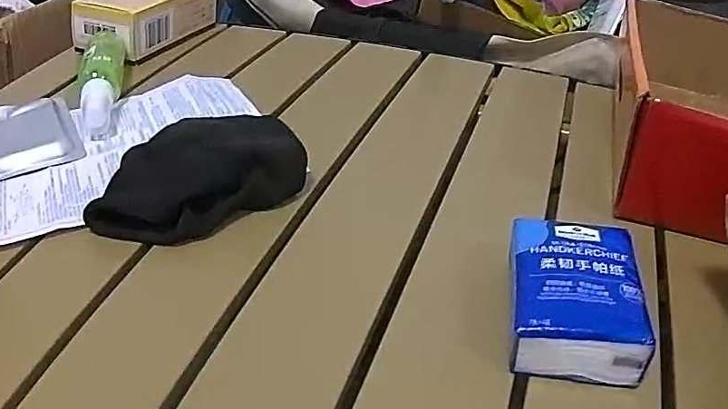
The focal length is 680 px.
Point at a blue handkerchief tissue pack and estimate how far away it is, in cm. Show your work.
Location: (579, 287)
Edges: (512, 303), (647, 303)
Size in pixels = 647 - 512 = 135 px
Real size ≈ 5.4 cm
Distance from the camera = focal length · real size / size in pixels = 680 · 5.4 / 135 = 27.2 cm
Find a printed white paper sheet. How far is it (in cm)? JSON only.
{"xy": [33, 197], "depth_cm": 30.5}
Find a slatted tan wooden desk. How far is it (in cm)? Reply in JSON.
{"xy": [369, 224], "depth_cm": 32.4}
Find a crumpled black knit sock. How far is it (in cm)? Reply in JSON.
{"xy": [197, 179], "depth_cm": 29.8}
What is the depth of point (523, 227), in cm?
29.1
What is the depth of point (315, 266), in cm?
29.3
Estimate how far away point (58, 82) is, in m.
0.417
